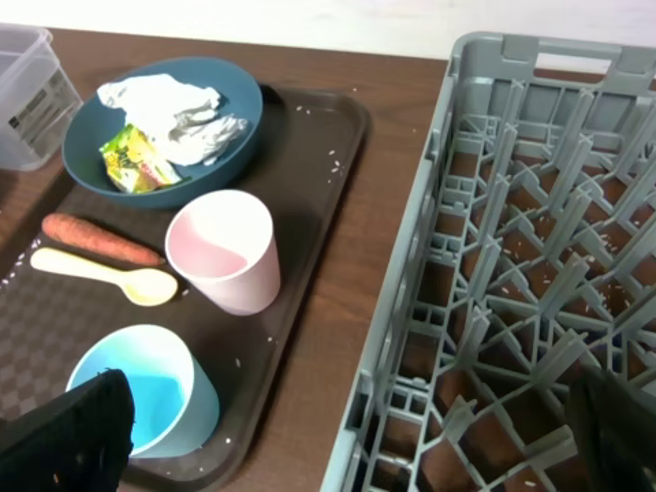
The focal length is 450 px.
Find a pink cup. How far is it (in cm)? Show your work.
Location: (223, 254)
Edge pixels: (184, 207), (279, 287)
Size in the image = √((279 - 184)² + (287 - 207)²) = 124 px
Actual size ≈ 9.5 cm
Depth = focal length · actual size / size in the image = 450 · 9.5 / 124 = 34.5 cm
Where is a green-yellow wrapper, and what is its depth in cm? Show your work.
Location: (141, 171)
Edge pixels: (117, 184), (155, 151)
Size in the image = √((155 - 117)² + (184 - 151)²) = 50 px
Actual size ≈ 5.1 cm
Depth = focal length · actual size / size in the image = 450 · 5.1 / 50 = 45.9 cm
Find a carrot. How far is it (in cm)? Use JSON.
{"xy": [67, 230], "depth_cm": 40.2}
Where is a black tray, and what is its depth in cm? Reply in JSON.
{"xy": [32, 316], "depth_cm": 38.5}
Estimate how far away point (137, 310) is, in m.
0.379
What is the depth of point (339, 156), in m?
0.455
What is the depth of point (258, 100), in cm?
44.3
